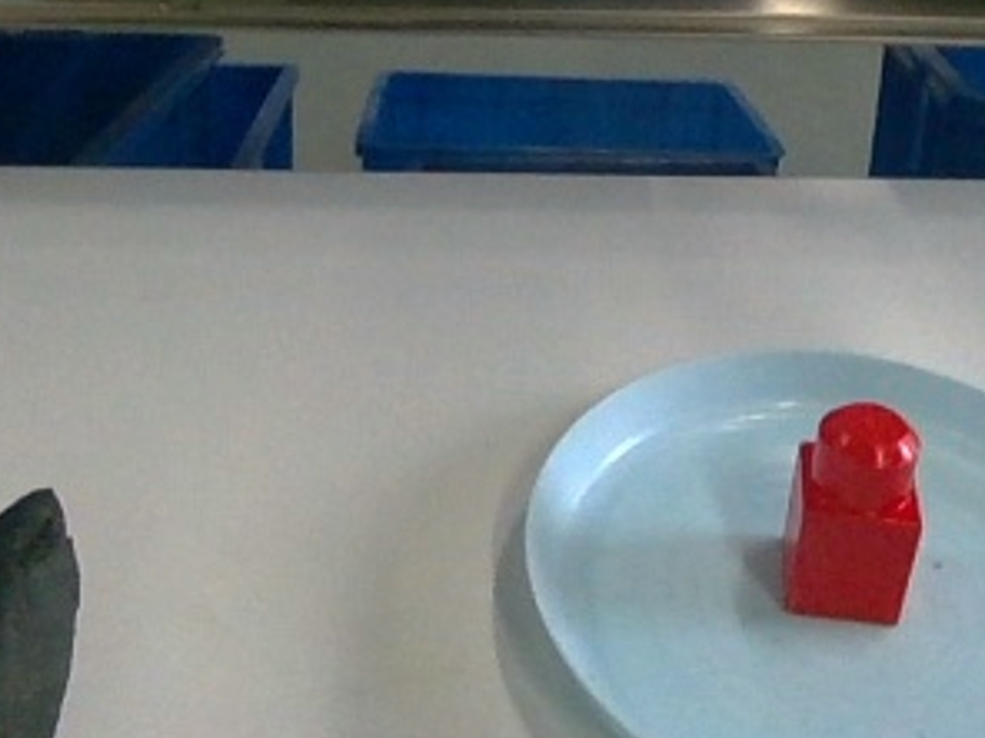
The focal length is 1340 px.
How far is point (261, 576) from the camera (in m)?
0.379
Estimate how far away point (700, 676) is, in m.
0.346
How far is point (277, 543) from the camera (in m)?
0.392
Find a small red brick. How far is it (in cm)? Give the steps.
Position in the image: (850, 520)
Edge pixels: (796, 505), (925, 519)
Span in the image = √((925 - 796)² + (519 - 505)²) = 130 px
Physical span ≈ 3.3 cm
Distance from the camera = focal length · physical span / span in the image = 1340 · 3.3 / 130 = 34.0 cm
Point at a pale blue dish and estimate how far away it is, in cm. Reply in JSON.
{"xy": [856, 736], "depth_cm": 33.1}
